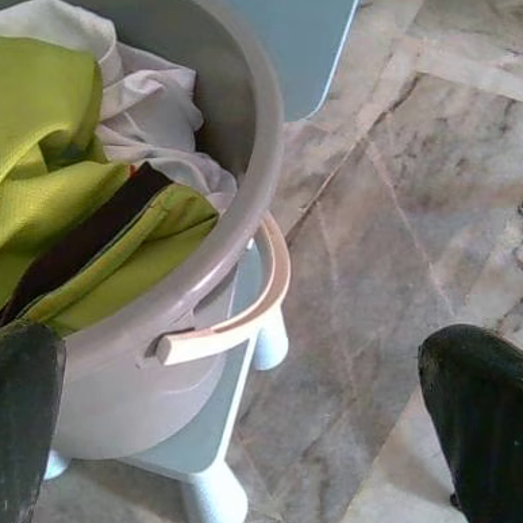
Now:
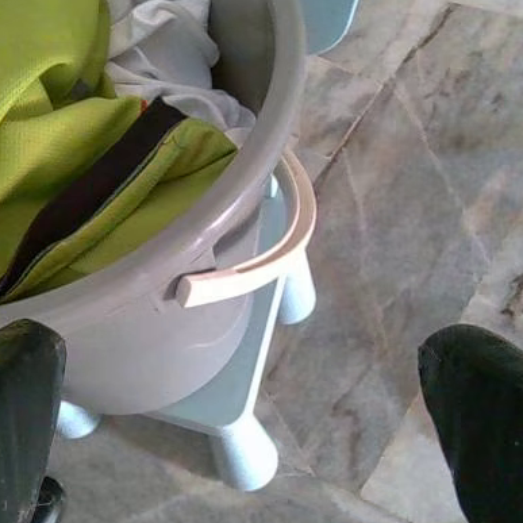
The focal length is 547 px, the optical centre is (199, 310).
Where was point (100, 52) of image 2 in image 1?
[93, 117]
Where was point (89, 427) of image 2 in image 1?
[59, 470]
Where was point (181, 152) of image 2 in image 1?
[166, 214]
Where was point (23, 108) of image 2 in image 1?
[21, 169]
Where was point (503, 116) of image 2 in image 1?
[466, 179]
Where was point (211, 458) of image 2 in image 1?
[181, 504]
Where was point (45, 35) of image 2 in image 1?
[43, 102]
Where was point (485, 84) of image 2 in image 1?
[450, 148]
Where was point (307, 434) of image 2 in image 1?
[277, 480]
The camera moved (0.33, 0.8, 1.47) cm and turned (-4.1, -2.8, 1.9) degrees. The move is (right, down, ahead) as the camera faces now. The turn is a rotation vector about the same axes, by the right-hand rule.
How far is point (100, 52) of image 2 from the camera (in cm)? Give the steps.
Match in image 1: (93, 117)
Lens distortion: small
Without the rotation = (93, 117) rotated by (4.1, 2.8, -1.9) degrees = (111, 77)
Parallax in y = 77 − 52 = 25 px
Pixels from centre = 77 − 310 = -233 px
Depth = (focal length × move down − pixels from centre × move ahead) / parallax = (547 × 0.8 − (-233) × 1.47) / 25 = (437.6 − (-342.51)) / 25 = 780.11 / 25 = 31.2 cm
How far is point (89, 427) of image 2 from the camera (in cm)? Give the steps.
Match in image 1: (59, 470)
Lens distortion: small
Without the rotation = (59, 470) rotated by (4.1, 2.8, -1.9) degrees = (94, 431)
Parallax in x = 94 − 89 = 5 px, too small to triangulate
Estimated depth ≈ 78.3 cm
